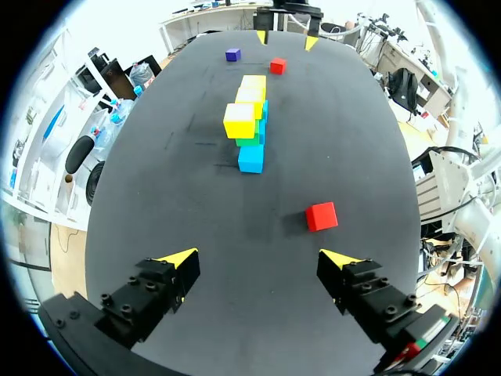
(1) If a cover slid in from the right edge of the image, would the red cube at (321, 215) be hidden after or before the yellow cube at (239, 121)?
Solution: Before
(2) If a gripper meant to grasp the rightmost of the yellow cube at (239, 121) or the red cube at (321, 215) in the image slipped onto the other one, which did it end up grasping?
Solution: The yellow cube
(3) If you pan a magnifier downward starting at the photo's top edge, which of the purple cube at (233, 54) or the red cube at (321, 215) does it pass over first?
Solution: The purple cube
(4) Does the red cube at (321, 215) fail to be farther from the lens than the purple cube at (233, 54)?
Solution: Yes
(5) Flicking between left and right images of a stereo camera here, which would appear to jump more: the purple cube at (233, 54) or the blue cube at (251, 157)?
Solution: The blue cube
